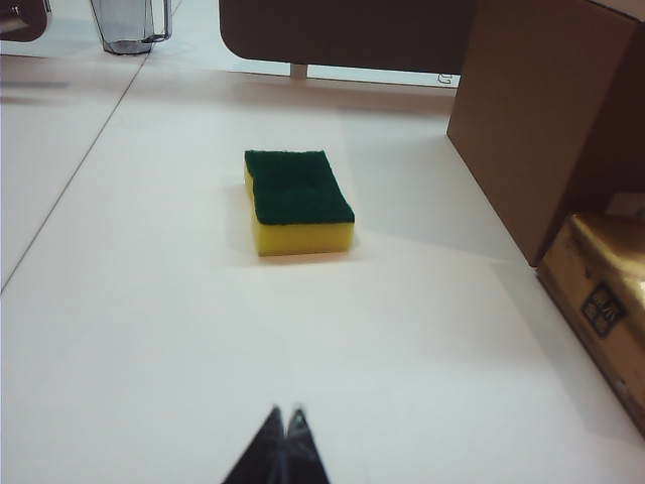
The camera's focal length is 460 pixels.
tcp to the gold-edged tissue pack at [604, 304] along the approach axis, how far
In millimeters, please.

~156 mm.

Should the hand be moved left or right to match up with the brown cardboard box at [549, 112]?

Right.

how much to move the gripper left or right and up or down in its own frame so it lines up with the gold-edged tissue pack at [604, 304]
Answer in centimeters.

Right: 17 cm, down: 8 cm.

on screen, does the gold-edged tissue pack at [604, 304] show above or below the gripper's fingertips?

Above.

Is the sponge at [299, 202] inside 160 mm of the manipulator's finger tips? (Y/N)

N.

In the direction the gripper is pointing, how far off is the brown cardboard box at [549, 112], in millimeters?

~267 mm.

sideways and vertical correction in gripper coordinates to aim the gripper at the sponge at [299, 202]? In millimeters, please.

Left: 16 mm, down: 56 mm.

